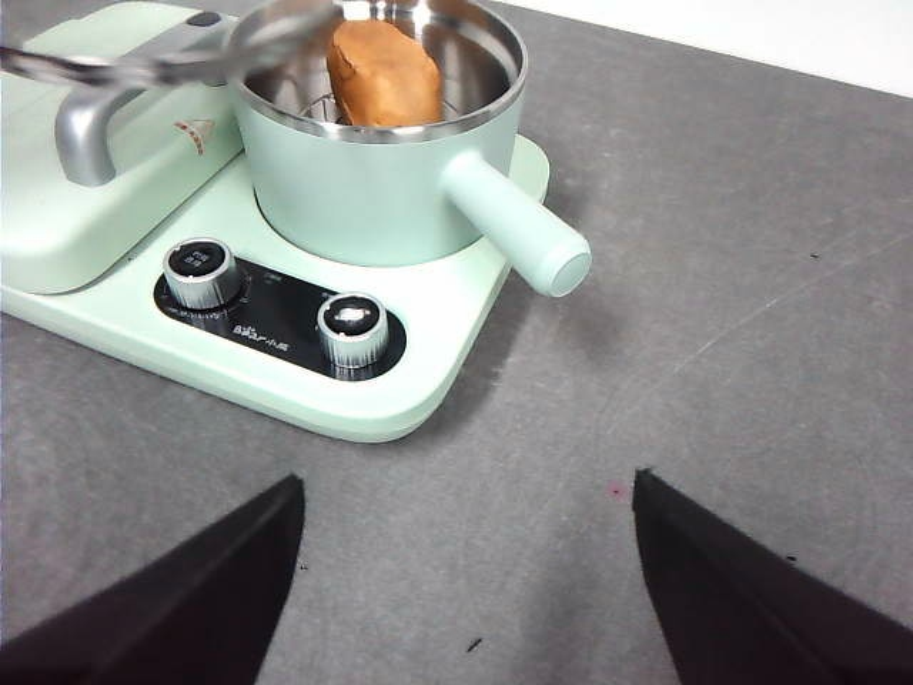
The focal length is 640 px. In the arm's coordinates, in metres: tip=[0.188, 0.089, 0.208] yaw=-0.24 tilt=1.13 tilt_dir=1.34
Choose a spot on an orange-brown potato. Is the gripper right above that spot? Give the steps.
Orange-brown potato: pixel (381, 76)
Where the gripper would land: below the image
Gap right in the image: about -0.048 m
Gap up in the image: about 0.268 m
Image right, in the arm's axes = (cos(yaw), sin(yaw)) = (cos(-0.24), sin(-0.24)) = (0.971, -0.238)
Image up, in the arm's axes = (-sin(yaw), cos(yaw)) = (0.238, 0.971)
Move = gap right * image right + gap up * image up = -0.048 * (0.971, -0.238) + 0.268 * (0.238, 0.971) = (0.017, 0.272) m
New position = tip + move = (0.188, 0.089) + (0.017, 0.272) = (0.205, 0.361) m
Length of the move = sqrt(0.017^2 + 0.272^2) = 0.273 m
Lined up (within 0.02 m)? 0.273 >= 0.02, so no
